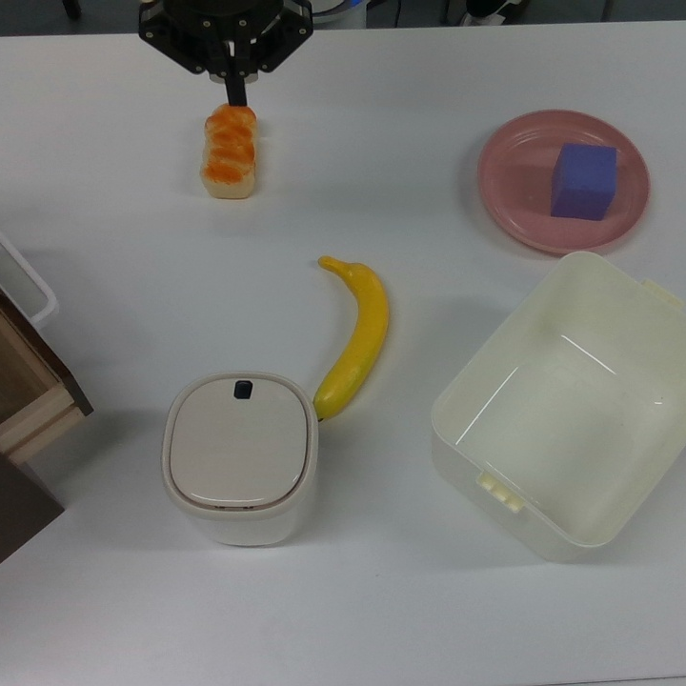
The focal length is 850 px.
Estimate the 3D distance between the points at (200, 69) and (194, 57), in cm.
1.1
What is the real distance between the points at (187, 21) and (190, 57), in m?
0.036
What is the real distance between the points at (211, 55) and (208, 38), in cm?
1.8
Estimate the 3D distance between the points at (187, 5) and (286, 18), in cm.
8.2
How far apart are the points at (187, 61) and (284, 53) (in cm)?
7.3
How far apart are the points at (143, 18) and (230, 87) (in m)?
0.087
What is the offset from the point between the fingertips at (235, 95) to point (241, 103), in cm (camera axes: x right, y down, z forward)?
0.6, 0.8, -0.7
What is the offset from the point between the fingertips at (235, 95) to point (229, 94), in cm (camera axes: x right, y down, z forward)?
-0.2, 0.5, -1.8
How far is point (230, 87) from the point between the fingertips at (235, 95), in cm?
2.6
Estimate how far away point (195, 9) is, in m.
0.562
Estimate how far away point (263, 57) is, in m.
0.643
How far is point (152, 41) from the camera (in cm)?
61.8
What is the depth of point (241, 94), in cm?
68.1
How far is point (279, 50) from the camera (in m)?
0.636
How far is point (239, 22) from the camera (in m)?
0.596
